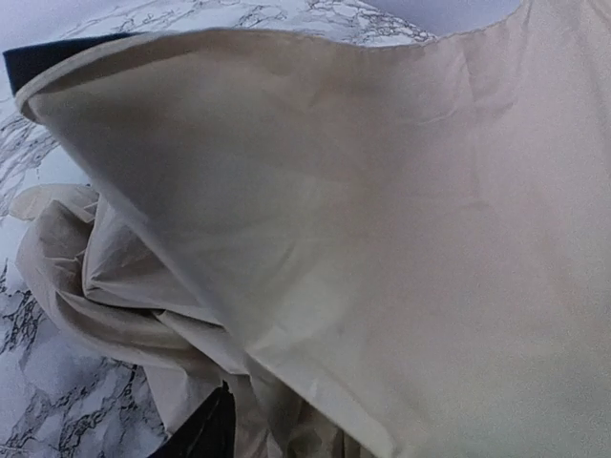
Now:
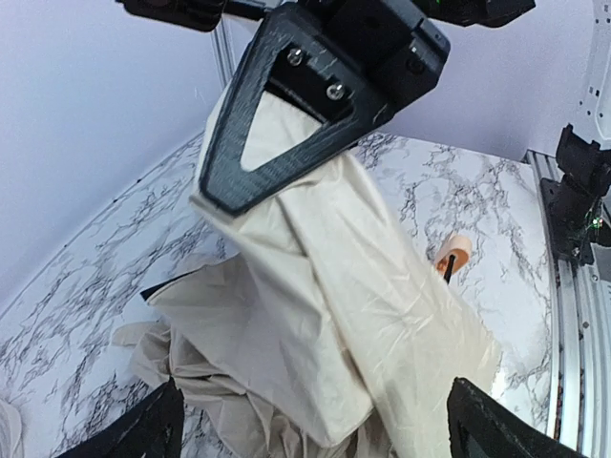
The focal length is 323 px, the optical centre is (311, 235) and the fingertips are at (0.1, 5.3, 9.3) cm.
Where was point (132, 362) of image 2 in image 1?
[20, 251]
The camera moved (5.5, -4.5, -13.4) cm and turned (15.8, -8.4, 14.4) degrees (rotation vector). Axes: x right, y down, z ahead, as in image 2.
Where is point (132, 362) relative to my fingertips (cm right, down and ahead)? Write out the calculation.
In image 1: (20, 251)
Lens distortion: too large to triangulate
Estimated depth: about 27.4 cm
Right of the camera: about -18.1 cm
Down from the camera: about 12.8 cm
Offset = (right, down, depth) - fingertips = (-18.1, 12.8, 27.4) - (0.1, 5.3, 9.3) = (-18.2, 7.5, 18.1) cm
Would the fingertips close on that exact spot? no
